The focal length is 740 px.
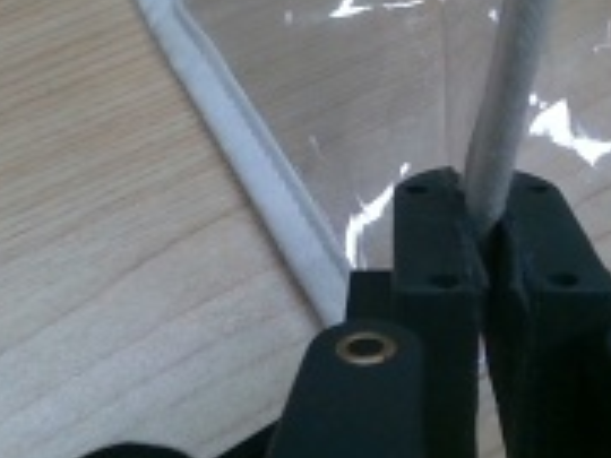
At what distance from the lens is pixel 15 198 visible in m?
0.171

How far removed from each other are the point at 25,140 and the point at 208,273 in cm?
5.4

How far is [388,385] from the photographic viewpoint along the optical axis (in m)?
0.067

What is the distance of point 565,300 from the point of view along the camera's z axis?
76 mm

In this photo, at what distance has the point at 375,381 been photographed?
0.068 meters

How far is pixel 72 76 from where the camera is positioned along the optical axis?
0.199 meters

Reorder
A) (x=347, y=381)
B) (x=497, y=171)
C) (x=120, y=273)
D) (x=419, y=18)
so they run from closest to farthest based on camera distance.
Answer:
(x=347, y=381) → (x=497, y=171) → (x=120, y=273) → (x=419, y=18)

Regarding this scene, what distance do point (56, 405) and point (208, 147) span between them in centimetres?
7.6

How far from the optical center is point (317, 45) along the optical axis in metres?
0.225

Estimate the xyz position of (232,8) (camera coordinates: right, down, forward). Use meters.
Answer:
(-0.022, -0.068, 0.227)

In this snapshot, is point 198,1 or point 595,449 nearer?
point 595,449

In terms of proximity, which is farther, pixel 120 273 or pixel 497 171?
pixel 120 273

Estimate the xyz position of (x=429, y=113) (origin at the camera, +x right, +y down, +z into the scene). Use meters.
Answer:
(0.038, -0.035, 0.218)

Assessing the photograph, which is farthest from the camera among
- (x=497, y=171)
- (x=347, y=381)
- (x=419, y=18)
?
(x=419, y=18)

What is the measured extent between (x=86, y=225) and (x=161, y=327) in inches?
1.18

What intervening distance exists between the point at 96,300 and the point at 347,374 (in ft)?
0.339

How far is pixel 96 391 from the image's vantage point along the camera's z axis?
0.495 ft

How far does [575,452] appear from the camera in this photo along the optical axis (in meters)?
0.078

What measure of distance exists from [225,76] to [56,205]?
63 mm

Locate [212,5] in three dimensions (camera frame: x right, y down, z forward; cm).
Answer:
(-2.8, -6.8, 22.6)

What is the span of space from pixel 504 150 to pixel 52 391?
0.325 ft

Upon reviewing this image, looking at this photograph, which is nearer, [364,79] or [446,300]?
[446,300]

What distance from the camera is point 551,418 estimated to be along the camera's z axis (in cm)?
7.8
